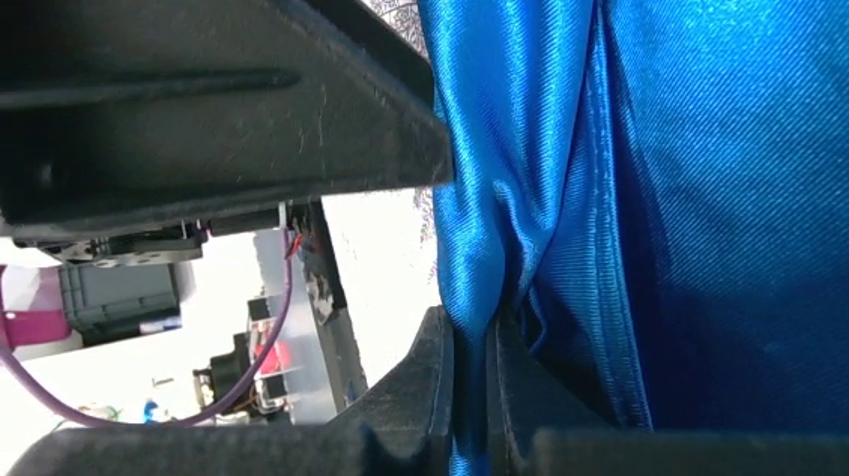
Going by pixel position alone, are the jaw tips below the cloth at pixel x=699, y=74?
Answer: yep
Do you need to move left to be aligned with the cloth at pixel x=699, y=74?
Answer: nope
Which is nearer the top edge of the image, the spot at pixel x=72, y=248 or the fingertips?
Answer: the spot at pixel x=72, y=248
